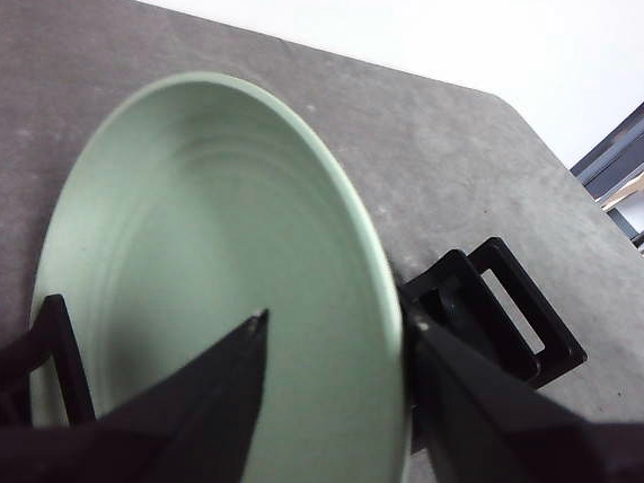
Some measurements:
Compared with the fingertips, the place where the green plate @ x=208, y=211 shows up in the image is higher.
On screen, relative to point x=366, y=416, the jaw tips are higher.
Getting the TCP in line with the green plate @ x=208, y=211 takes 0.05 metres to the left and 0.01 metres up.
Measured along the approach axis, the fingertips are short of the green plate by 0.07 metres.
